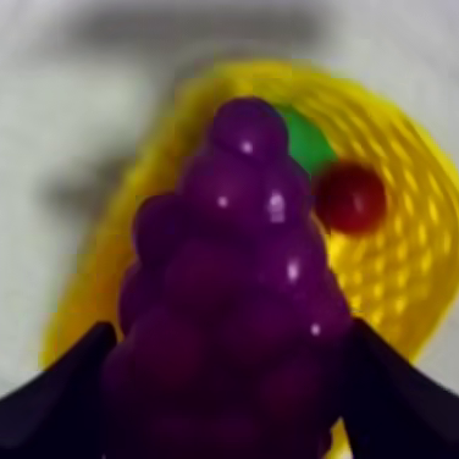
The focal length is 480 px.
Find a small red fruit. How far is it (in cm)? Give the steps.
Position in the image: (350, 198)
Endpoints: (350, 161), (350, 234)
Size in the image = 234 − 161 = 73 px
True size ≈ 4.5 cm
Distance from the camera = focal length × true size / size in the image = 480 × 4.5 / 73 = 29.6 cm
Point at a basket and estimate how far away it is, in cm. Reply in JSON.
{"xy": [409, 269], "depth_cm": 27.8}
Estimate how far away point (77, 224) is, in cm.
29.2
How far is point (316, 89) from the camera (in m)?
0.210
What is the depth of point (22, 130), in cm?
27.1
